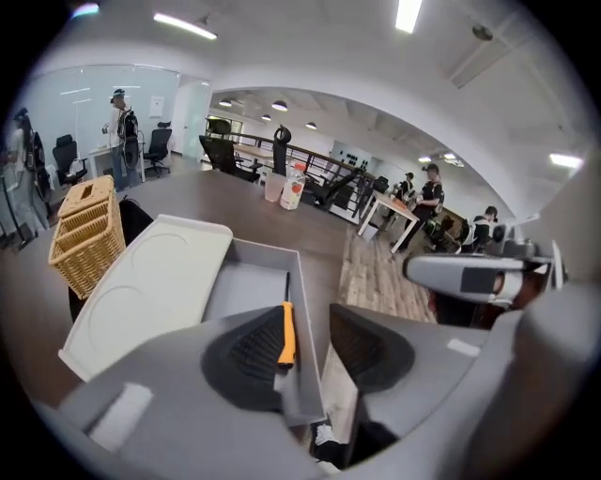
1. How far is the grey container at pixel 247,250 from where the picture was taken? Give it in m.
roughly 0.23 m
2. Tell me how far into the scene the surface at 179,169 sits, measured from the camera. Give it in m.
roughly 2.35 m
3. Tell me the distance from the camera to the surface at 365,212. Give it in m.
roughly 3.09 m
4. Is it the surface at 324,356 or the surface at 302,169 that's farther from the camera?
the surface at 302,169
